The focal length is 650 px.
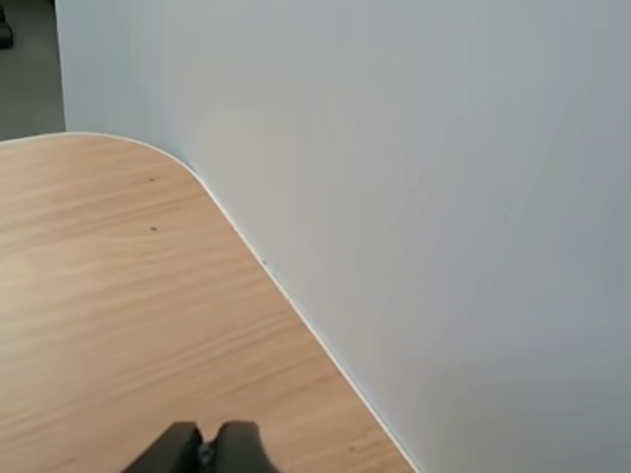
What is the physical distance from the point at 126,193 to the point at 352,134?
103mm

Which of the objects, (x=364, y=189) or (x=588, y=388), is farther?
(x=364, y=189)

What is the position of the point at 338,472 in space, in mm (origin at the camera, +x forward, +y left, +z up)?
(170, -6, -63)

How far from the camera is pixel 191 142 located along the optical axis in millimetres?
245

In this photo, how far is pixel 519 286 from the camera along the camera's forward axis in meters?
0.13

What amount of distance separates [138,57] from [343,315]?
148 mm

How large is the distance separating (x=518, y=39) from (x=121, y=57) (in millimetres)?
206

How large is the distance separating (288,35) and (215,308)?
0.276 feet

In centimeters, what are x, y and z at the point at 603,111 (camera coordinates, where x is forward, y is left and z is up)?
(10.8, -4.7, 2.0)

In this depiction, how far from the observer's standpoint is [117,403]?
0.17 m

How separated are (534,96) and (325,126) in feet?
0.22

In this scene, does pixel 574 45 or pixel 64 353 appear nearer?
pixel 574 45

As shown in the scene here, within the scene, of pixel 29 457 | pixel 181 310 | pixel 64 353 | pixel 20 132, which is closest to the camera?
pixel 29 457

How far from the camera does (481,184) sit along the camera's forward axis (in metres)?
0.13

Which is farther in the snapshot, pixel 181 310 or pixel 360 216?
pixel 181 310

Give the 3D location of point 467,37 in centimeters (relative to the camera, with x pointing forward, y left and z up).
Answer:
(12.7, -2.9, 3.8)

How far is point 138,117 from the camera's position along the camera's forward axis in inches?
11.14

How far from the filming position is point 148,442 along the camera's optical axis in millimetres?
164

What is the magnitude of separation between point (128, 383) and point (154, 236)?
5.9 centimetres

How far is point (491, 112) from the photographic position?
0.13m

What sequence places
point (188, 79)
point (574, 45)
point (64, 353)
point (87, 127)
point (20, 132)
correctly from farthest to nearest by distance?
point (20, 132), point (87, 127), point (188, 79), point (64, 353), point (574, 45)

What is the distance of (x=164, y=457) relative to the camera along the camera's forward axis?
9.6 centimetres

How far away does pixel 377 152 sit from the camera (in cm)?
15.8
